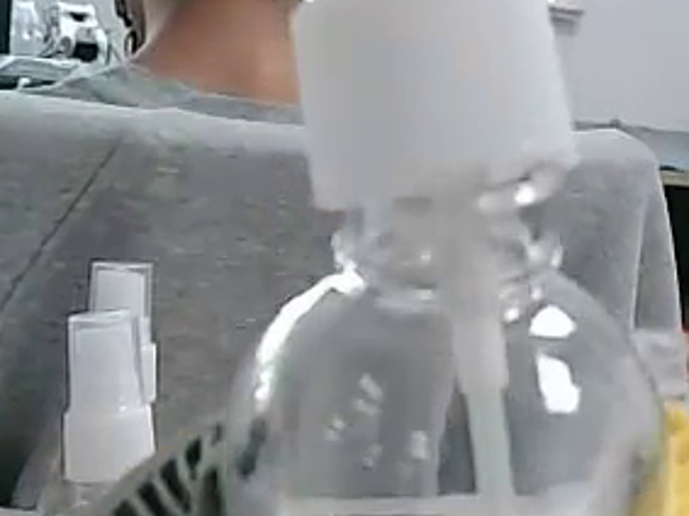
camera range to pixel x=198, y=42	59.7 cm
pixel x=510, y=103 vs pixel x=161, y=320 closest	Pixel x=510, y=103
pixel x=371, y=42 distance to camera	9.1 cm
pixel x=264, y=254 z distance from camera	49.5 cm
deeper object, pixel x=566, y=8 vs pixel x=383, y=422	Pixel x=566, y=8
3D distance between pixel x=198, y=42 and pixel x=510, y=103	52.5 cm
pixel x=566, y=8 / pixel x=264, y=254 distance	211.0 cm
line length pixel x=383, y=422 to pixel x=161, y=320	40.2 cm
